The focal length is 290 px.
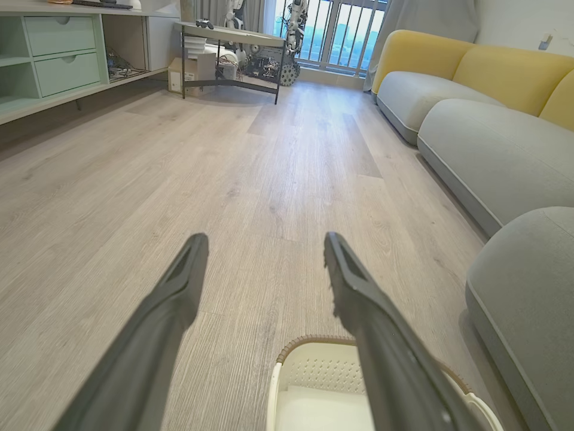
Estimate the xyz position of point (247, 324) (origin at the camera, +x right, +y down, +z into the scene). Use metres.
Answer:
(-0.087, 0.239, 0.647)

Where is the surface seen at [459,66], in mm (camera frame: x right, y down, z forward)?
(1494, -1296, 2508)

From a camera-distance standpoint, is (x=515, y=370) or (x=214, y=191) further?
(x=214, y=191)

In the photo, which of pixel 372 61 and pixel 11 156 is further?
pixel 372 61

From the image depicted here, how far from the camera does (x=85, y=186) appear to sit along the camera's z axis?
976mm

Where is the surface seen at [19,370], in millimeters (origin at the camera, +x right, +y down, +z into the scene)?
(-478, 279, 485)

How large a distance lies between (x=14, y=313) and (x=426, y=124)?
1907mm

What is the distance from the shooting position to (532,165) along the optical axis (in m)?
0.916

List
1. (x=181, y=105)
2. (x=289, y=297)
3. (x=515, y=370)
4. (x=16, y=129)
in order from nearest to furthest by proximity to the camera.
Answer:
1. (x=515, y=370)
2. (x=289, y=297)
3. (x=16, y=129)
4. (x=181, y=105)

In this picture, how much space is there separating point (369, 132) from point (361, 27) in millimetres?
2157

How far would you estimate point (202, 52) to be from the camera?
6.659ft

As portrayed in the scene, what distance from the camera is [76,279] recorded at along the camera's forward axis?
0.663 metres

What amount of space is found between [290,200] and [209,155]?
0.483m

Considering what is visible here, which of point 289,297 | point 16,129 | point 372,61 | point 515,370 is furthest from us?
point 372,61

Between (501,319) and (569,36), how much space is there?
230.5 centimetres

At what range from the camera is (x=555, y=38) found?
1.912 meters

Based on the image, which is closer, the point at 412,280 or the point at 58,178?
the point at 412,280

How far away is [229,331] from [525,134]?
1223 mm

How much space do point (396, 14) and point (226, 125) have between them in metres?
2.618

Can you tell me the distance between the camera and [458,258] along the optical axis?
98.4cm

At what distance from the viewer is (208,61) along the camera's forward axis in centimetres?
214.2

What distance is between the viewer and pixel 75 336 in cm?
55.6

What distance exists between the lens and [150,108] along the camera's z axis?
1.759 metres
